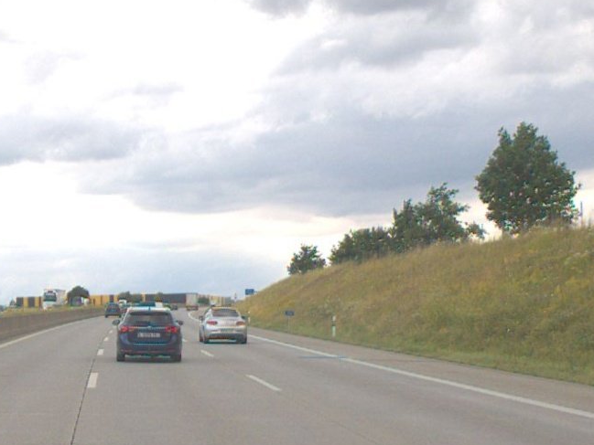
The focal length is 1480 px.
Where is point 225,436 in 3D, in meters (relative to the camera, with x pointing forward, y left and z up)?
(17.19, 0.83, -2.38)

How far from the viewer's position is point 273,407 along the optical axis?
2212 centimetres

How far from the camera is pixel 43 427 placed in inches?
714

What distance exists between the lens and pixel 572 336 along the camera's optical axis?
151 feet

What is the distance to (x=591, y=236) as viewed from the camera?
60283 mm

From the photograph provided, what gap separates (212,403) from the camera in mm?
22621

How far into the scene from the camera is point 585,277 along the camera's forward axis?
179ft

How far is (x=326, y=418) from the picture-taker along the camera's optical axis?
65.8 ft

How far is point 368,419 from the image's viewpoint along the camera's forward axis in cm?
1993

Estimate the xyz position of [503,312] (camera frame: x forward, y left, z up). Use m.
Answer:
(56.16, -7.70, -3.24)

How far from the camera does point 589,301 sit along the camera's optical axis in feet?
163
